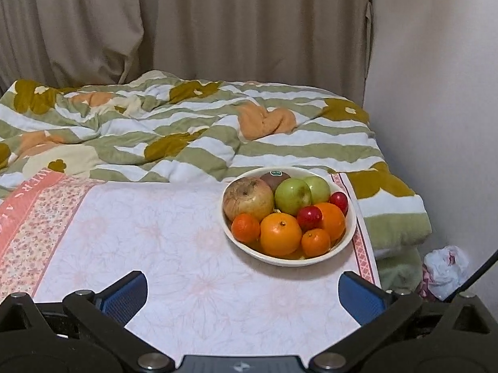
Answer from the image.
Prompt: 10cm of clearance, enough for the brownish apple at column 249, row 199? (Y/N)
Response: Y

